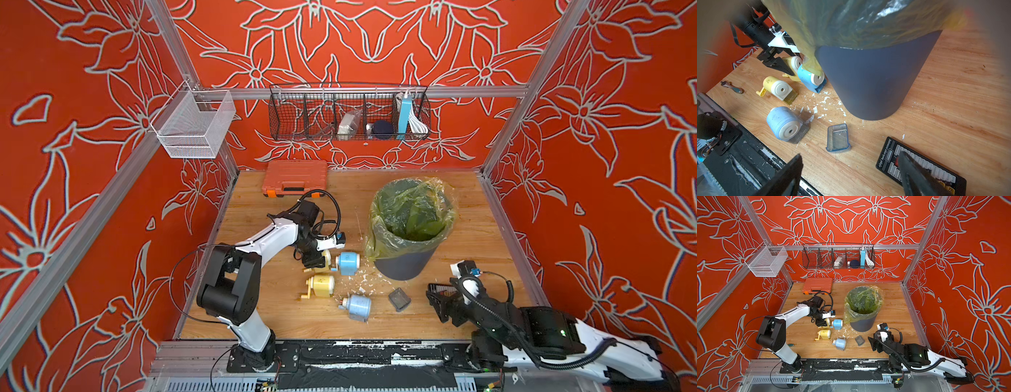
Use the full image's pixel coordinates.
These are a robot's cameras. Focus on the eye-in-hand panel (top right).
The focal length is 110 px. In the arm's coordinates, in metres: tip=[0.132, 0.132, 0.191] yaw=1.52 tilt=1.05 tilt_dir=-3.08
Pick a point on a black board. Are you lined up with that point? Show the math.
Black board: pixel (927, 166)
Spot straight below the gripper: (866, 167)
Error right in the picture: about 0.120 m
Error up in the picture: about 0.002 m
Picture right, in the arm's axes = (cos(yaw), sin(yaw)) = (cos(1.52), sin(1.52)) = (0.051, 0.999)
Picture up, in the arm's axes = (-sin(yaw), cos(yaw)) = (-0.999, 0.051)
Move = error right * picture right + error up * picture up = 0.120 * (0.051, 0.999) + 0.002 * (-0.999, 0.051) = (0.004, 0.120) m
Goal = tip + move = (0.132, 0.132) + (0.004, 0.120) = (0.136, 0.252) m
Length of the move = sqrt(0.004^2 + 0.120^2) = 0.120 m
Lined up (within 0.02 m)? 0.120 >= 0.02, so no
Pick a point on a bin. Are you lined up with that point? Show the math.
Bin: pixel (867, 76)
Spot straight below the gripper: (866, 167)
Error right in the picture: about 0.019 m
Error up in the picture: about 0.090 m
Picture right, in the arm's axes = (cos(yaw), sin(yaw)) = (cos(1.52), sin(1.52)) = (0.051, 0.999)
Picture up, in the arm's axes = (-sin(yaw), cos(yaw)) = (-0.999, 0.051)
Move = error right * picture right + error up * picture up = 0.019 * (0.051, 0.999) + 0.090 * (-0.999, 0.051) = (-0.089, 0.024) m
Goal = tip + move = (0.132, 0.132) + (-0.089, 0.024) = (0.043, 0.156) m
Length of the move = sqrt((-0.089)^2 + 0.024^2) = 0.092 m
Lined up (within 0.02 m)? 0.092 >= 0.02, so no
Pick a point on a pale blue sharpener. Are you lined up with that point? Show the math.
Pale blue sharpener: pixel (785, 123)
Spot straight below the gripper: (866, 167)
Error right in the picture: about -0.166 m
Error up in the picture: about 0.071 m
Picture right, in the arm's axes = (cos(yaw), sin(yaw)) = (cos(1.52), sin(1.52)) = (0.051, 0.999)
Picture up, in the arm's axes = (-sin(yaw), cos(yaw)) = (-0.999, 0.051)
Move = error right * picture right + error up * picture up = -0.166 * (0.051, 0.999) + 0.071 * (-0.999, 0.051) = (-0.079, -0.162) m
Goal = tip + move = (0.132, 0.132) + (-0.079, -0.162) = (0.053, -0.030) m
Length of the move = sqrt((-0.079)^2 + (-0.162)^2) = 0.180 m
Lined up (within 0.02 m)? 0.180 >= 0.02, so no
